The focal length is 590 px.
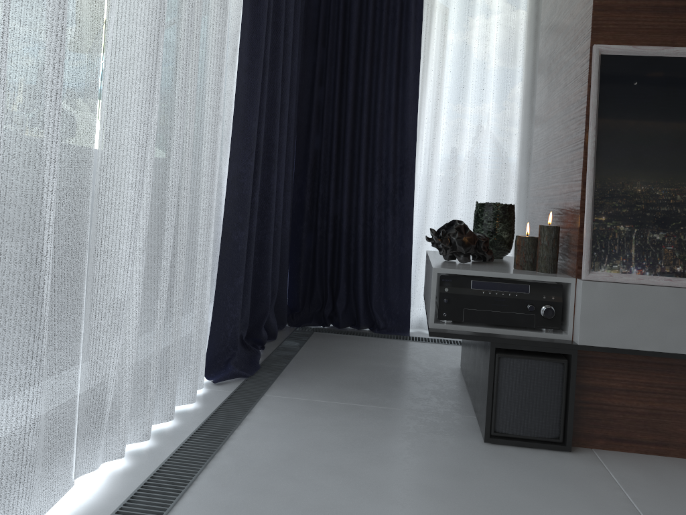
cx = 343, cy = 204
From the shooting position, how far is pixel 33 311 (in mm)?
1066

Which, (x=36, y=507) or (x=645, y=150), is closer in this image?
(x=36, y=507)

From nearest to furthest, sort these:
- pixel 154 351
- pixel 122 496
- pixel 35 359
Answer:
pixel 35 359
pixel 122 496
pixel 154 351

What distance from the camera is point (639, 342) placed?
5.59 ft

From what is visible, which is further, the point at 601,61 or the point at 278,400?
the point at 278,400

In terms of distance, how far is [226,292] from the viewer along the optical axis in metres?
2.23

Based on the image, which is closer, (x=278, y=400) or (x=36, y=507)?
(x=36, y=507)

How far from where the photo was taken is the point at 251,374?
228cm

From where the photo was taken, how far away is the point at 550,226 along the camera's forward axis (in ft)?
6.15

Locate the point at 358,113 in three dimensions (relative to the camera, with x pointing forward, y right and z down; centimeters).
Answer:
(334, 8, -51)

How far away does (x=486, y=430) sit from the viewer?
175 cm

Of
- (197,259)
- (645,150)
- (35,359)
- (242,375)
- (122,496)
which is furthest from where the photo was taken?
(242,375)

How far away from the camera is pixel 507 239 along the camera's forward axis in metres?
2.35

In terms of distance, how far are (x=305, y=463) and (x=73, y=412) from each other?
1.97 feet

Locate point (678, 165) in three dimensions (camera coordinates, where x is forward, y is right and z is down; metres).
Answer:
(1.73, 0.98, -0.11)

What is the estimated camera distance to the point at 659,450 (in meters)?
1.75

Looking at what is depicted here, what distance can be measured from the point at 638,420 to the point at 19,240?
1714 mm

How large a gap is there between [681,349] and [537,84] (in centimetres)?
127

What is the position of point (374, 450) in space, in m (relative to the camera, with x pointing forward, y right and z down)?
(1.66, 0.09, 0.69)

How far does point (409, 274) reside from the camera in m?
3.26

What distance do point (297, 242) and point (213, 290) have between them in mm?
1164

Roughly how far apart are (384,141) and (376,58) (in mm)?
470

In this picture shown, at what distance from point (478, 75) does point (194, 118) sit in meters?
1.99
